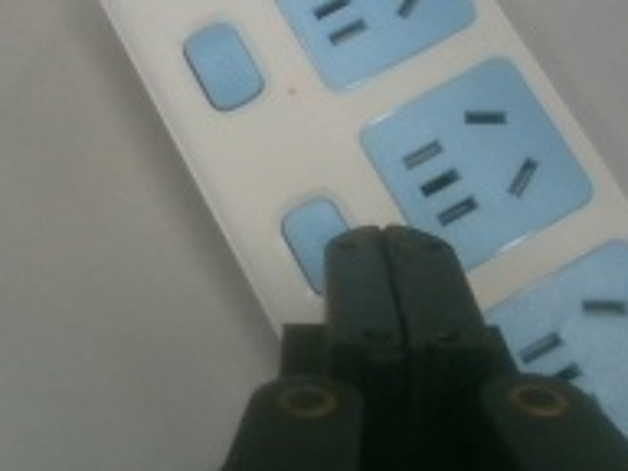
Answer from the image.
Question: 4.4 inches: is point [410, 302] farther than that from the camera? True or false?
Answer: false

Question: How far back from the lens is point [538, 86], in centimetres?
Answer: Approximately 13.8 centimetres.

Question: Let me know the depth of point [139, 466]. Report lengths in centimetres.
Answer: Estimated at 15.5 centimetres.

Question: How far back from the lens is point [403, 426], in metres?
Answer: 0.079 metres.

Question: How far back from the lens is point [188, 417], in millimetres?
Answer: Its depth is about 157 millimetres.

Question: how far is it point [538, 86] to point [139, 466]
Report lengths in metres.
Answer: I get 0.115 metres.

